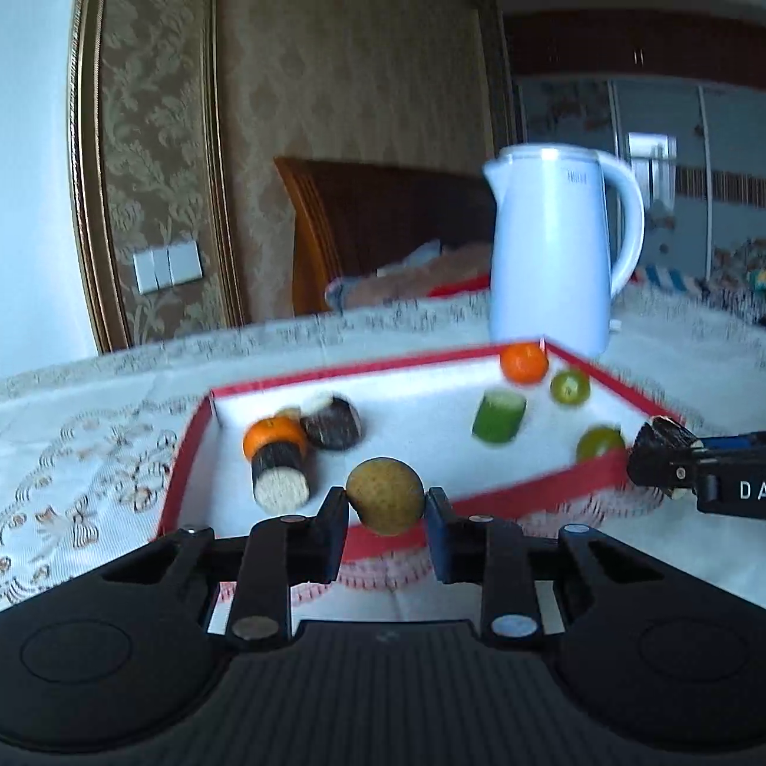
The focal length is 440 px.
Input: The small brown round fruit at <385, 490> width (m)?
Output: 0.024 m
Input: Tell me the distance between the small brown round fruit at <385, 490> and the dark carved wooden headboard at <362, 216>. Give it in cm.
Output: 138.5 cm
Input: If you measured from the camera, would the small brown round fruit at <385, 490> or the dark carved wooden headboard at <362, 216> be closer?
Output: The small brown round fruit
